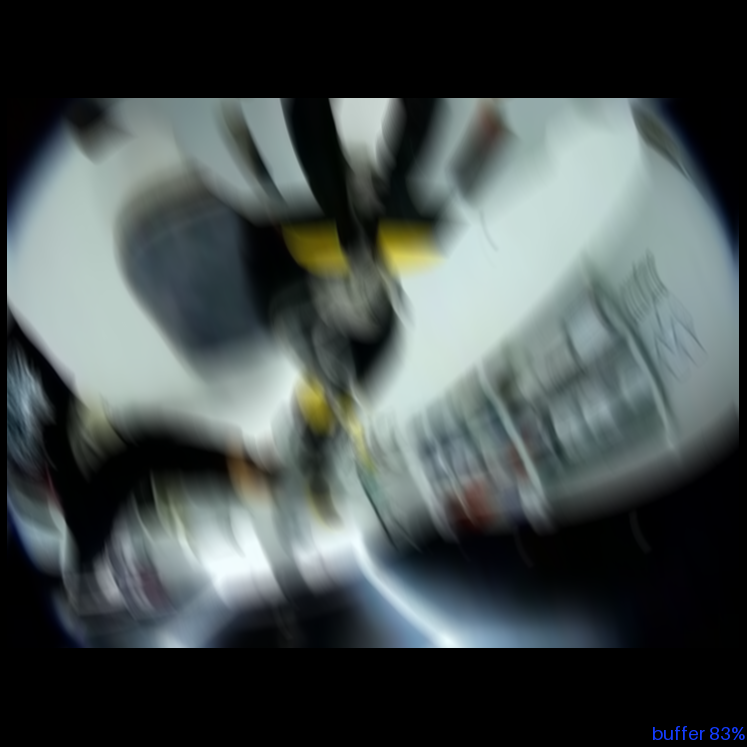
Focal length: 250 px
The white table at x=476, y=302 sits 0.44m from the camera.
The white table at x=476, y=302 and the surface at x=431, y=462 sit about 4.61m from each other.
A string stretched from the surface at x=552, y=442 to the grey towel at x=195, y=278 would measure 3.25m.
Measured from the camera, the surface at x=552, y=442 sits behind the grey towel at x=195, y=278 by 2.14m.
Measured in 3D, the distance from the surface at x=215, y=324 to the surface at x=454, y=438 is 3.57m.
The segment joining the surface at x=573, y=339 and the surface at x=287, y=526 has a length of 2.37m.
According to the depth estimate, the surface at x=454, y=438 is 3.35m from the camera.
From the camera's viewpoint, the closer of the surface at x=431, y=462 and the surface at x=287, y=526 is the surface at x=287, y=526.
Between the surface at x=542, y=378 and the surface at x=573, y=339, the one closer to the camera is the surface at x=573, y=339.
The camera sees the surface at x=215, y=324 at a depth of 0.19m.
